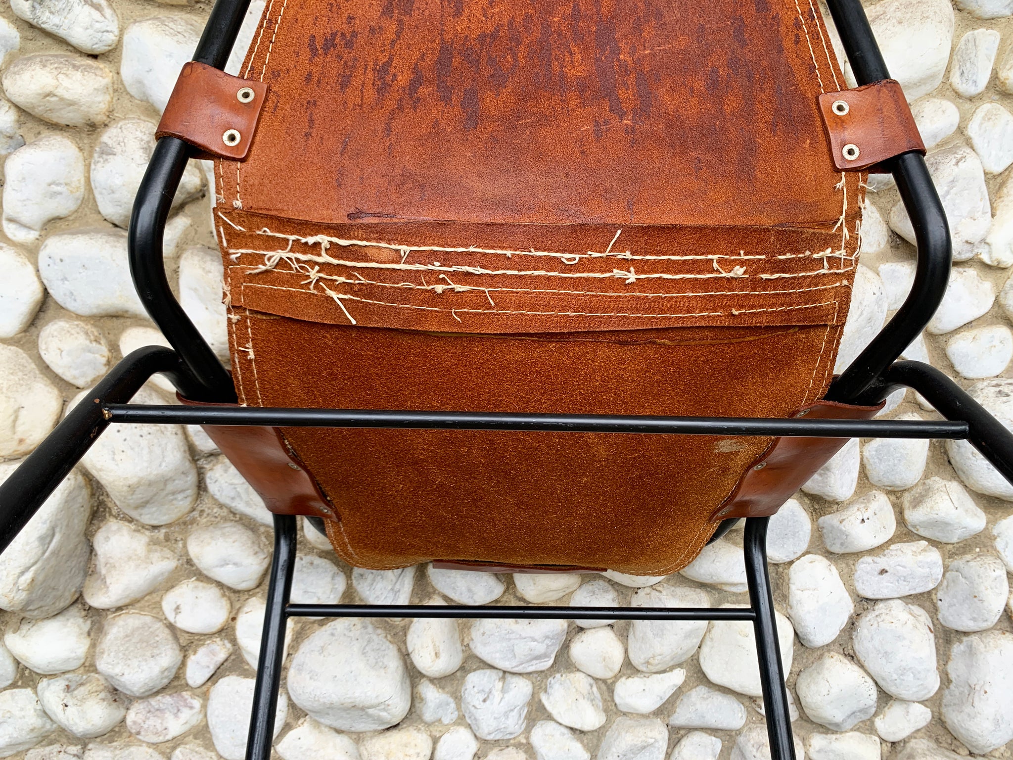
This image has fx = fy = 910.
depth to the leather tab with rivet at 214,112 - 0.552 metres
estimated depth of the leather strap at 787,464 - 0.642 metres
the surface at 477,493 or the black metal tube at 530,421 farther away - The surface at 477,493
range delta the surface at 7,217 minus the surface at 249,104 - 0.273 metres
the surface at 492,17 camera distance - 0.569 metres
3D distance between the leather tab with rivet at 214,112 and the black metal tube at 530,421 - 0.272 metres
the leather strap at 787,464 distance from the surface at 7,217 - 0.713 metres
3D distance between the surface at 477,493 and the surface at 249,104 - 0.296 metres
